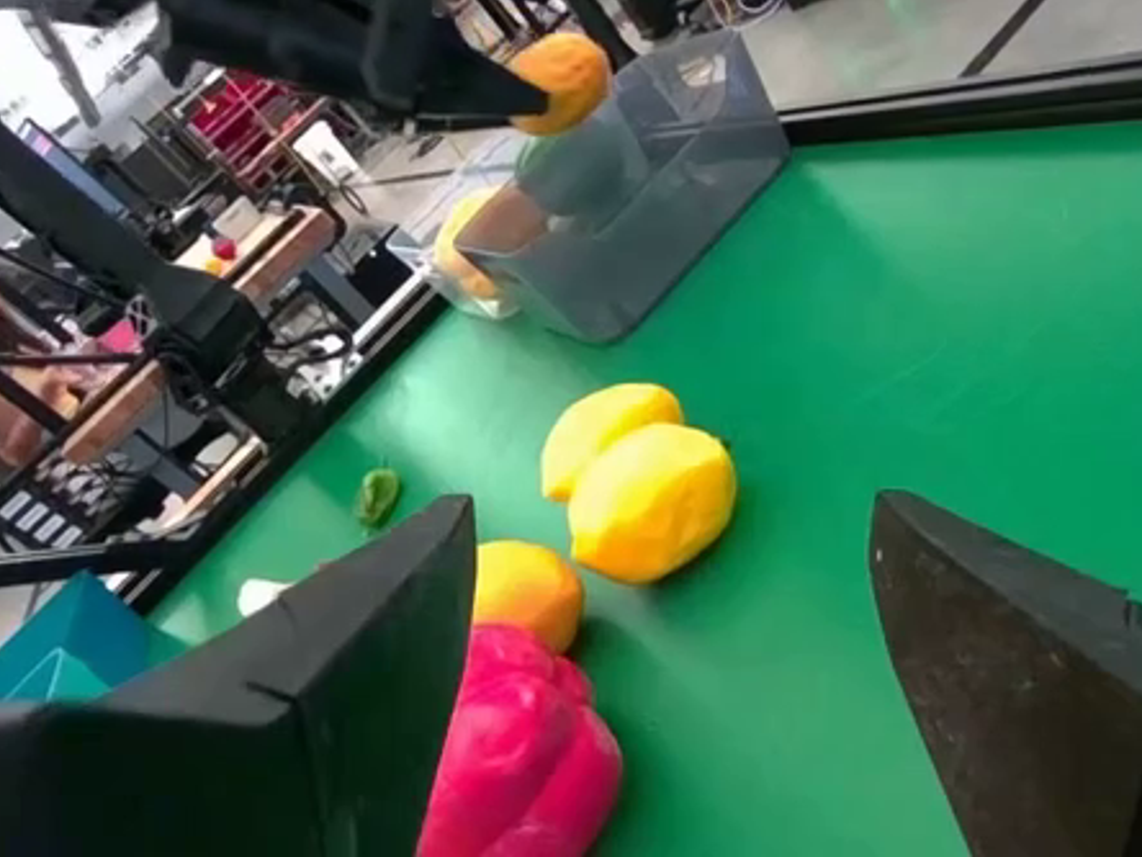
Width across the yellow lemon at 652,508, please. In millimetres, please. Spell it out.

Seventy-one millimetres.

I'd like to know which is nearer the camera: the orange at 559,63 or the yellow lemon at 652,508.

The yellow lemon.

Next, the distance between the yellow lemon at 652,508 and the orange at 559,63. In millimetres, please. Spell it out.

Three hundred twenty-six millimetres.

